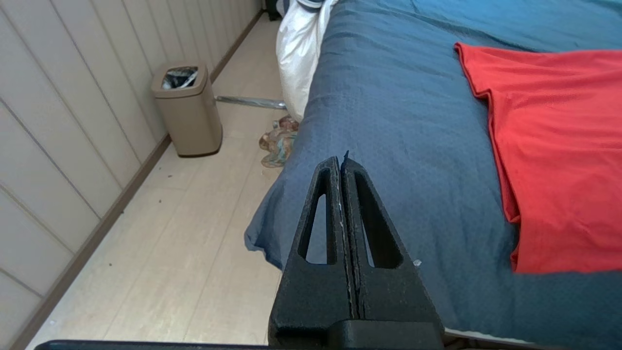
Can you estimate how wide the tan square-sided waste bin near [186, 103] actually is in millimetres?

175 millimetres

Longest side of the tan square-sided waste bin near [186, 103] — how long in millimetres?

328 millimetres

